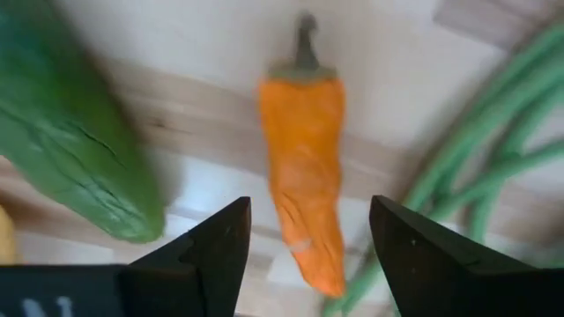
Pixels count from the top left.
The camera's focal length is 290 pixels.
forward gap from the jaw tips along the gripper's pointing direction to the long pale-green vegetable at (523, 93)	2.3 cm
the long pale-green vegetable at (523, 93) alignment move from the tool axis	8.8 cm right, 4.0 cm up
